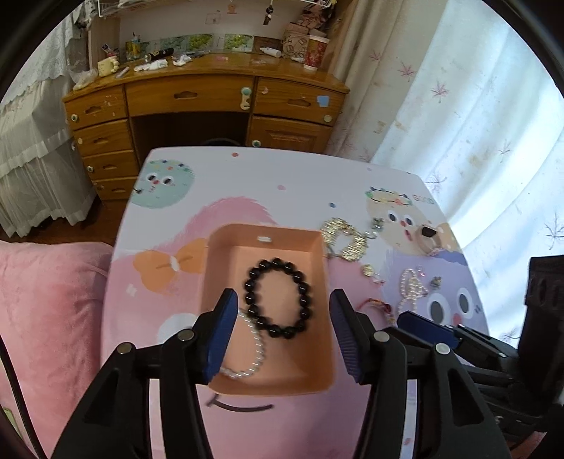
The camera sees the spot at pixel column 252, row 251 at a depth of 27.1 centimeters.
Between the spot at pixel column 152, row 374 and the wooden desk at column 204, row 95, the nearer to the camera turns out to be the spot at pixel column 152, row 374.
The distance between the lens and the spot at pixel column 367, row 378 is 6.1 centimeters.
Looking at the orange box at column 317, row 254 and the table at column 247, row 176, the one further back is the table.
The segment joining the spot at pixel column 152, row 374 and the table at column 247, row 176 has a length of 32.8 centimeters.
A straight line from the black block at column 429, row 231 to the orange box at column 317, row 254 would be 26.9 centimeters long.
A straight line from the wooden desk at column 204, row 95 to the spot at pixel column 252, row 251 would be 65.6 centimeters long.
